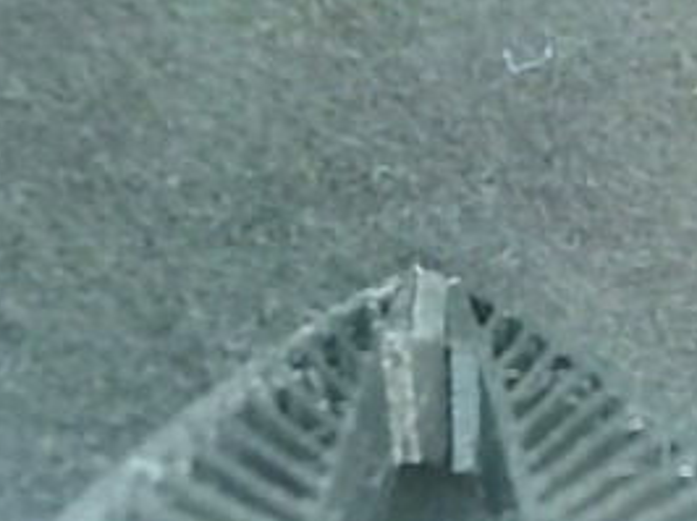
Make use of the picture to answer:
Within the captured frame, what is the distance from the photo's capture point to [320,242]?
13.5 centimetres

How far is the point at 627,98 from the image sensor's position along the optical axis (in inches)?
5.07

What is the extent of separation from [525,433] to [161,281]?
0.048 meters

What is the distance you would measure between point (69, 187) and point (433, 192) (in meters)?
0.040

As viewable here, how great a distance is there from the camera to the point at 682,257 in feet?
0.432

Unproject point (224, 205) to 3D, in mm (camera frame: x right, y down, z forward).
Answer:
(-14, -6, 135)

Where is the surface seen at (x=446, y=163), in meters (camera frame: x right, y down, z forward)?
(0.011, -0.011, 0.132)

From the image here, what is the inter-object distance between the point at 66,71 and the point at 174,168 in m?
0.016

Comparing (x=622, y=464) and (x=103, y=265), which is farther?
(x=103, y=265)

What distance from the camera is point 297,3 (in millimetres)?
130

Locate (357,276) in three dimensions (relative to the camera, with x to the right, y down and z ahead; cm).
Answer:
(0.1, 0.2, 13.5)

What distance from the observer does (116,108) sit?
0.134 m

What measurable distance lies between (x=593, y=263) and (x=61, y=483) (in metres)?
0.065

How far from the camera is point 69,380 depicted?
14.1 cm

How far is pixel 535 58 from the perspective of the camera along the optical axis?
129 millimetres

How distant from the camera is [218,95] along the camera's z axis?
133 millimetres

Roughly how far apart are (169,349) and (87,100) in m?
0.029

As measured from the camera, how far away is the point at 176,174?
5.32 inches

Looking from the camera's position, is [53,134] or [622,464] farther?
[53,134]

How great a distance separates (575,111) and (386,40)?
0.89 inches
